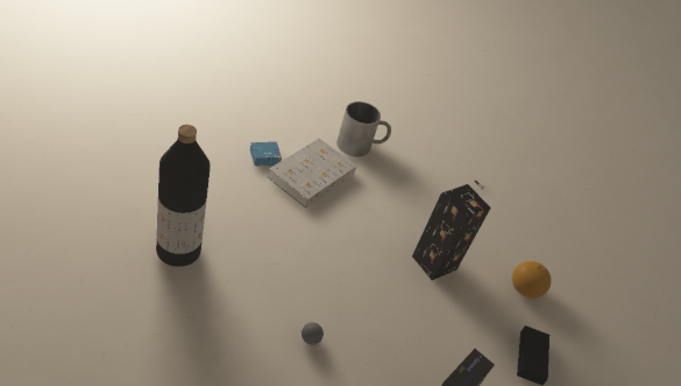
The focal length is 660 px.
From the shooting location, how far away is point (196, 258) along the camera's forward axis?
49.90 inches

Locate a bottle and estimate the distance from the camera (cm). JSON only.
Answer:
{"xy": [182, 199], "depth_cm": 112.2}

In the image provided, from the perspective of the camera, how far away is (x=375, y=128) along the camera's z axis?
1.551 meters

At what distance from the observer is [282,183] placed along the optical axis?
4.766ft

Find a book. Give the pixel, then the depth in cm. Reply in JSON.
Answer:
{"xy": [312, 172], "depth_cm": 147.8}

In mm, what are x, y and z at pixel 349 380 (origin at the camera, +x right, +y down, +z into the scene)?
(15, 329, 1170)

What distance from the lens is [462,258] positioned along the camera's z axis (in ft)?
4.519

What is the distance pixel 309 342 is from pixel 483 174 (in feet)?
2.279

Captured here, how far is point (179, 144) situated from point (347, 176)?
0.531m

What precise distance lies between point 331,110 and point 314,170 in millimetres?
273

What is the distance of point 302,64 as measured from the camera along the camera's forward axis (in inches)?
71.44

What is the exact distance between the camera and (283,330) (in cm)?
120.9

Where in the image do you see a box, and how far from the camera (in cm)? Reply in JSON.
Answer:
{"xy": [449, 231], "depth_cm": 128.1}

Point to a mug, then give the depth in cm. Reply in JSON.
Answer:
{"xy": [357, 133], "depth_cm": 154.0}

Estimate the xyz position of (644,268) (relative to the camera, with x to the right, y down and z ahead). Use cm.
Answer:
(67.8, 16.8, 153.6)

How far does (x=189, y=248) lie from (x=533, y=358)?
26.56 inches

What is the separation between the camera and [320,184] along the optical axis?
1.455m

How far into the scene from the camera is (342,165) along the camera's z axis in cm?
151.7
